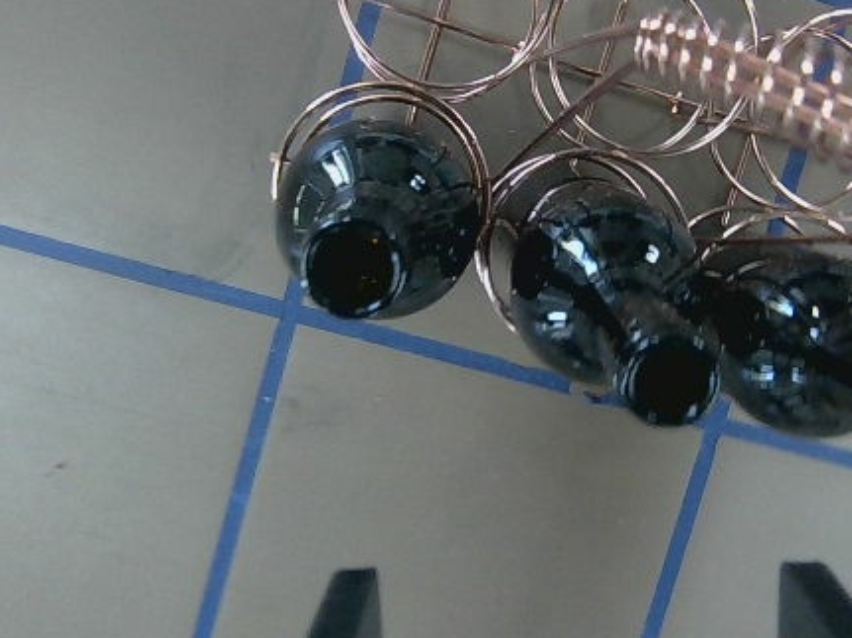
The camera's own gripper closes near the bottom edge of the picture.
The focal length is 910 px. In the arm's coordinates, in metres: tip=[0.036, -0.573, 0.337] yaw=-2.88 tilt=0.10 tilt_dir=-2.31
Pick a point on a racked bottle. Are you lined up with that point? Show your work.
Racked bottle: pixel (597, 255)
Where the gripper would land: (481, 356)
Gap right in the image: about 0.032 m
Gap up in the image: about 0.058 m
Image right, in the arm's axes = (cos(yaw), sin(yaw)) = (cos(-2.88), sin(-2.88)) = (-0.966, -0.259)
Image up, in the arm's axes = (-sin(yaw), cos(yaw)) = (0.259, -0.966)
Move = gap right * image right + gap up * image up = 0.032 * (-0.966, -0.259) + 0.058 * (0.259, -0.966) = (-0.016, -0.064) m
Goal = tip + move = (0.036, -0.573) + (-0.016, -0.064) = (0.020, -0.637) m
Distance to move = sqrt((-0.016)^2 + (-0.064)^2) = 0.066 m
Lined up (within 0.02 m)? 0.066 >= 0.02, so no
